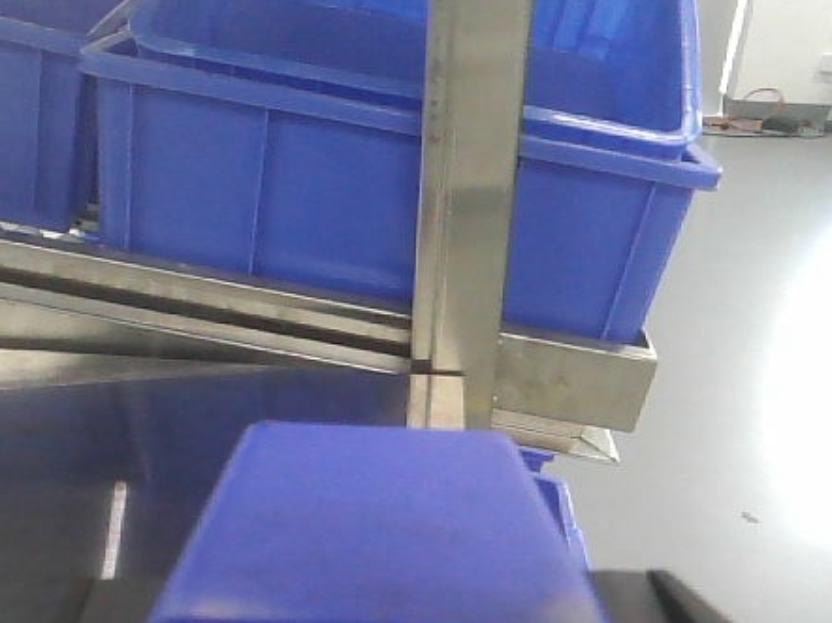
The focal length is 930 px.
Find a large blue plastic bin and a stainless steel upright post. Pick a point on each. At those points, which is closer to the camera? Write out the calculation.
Large blue plastic bin: at (334, 168), depth ~ 70.8 cm
Stainless steel upright post: at (467, 189), depth ~ 63.9 cm
Comparison: 63.9 < 70.8
Closer: stainless steel upright post
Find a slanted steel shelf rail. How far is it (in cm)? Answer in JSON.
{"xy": [145, 294], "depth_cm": 73.4}
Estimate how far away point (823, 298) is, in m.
2.676
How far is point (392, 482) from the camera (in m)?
0.105
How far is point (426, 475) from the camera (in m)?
0.108
